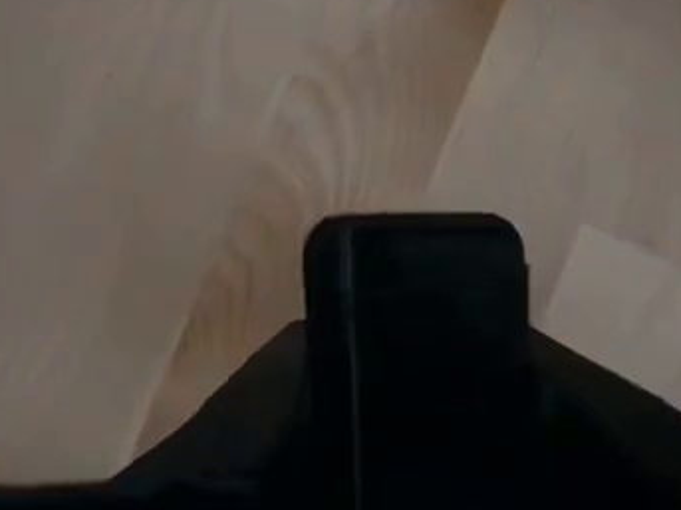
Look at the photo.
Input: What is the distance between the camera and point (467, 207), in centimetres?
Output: 16.8 centimetres
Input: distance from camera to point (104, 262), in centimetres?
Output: 16.6 centimetres
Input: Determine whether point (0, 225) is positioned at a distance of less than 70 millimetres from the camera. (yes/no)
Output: no
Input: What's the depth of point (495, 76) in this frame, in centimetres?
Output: 16.7 centimetres
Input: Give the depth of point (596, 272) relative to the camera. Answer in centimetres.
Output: 17.1 centimetres
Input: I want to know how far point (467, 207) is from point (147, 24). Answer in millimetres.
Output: 95 millimetres
